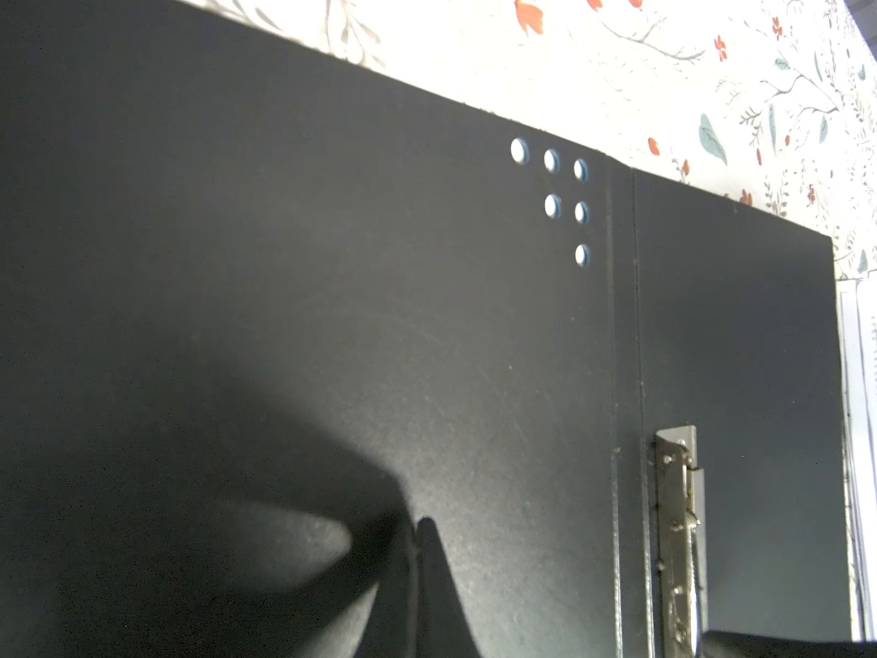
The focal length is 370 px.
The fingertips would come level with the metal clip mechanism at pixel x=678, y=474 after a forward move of 46 mm.
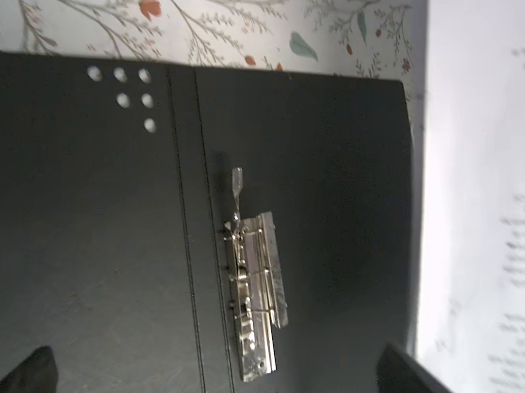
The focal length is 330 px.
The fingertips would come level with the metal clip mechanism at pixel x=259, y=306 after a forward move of 106 mm.
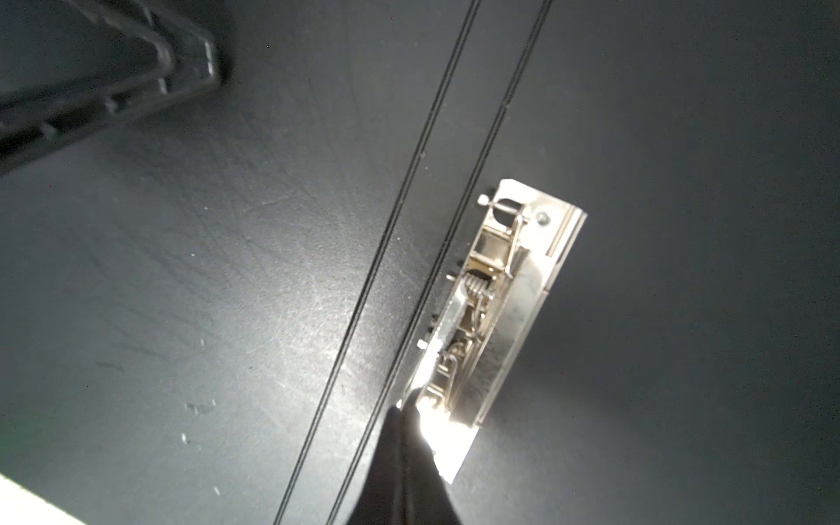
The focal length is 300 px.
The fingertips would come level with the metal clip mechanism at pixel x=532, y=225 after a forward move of 28 mm.
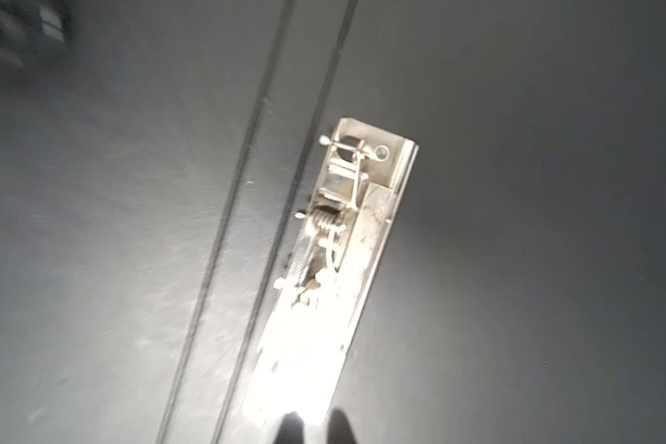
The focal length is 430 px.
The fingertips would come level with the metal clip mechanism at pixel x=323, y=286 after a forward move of 61 mm.
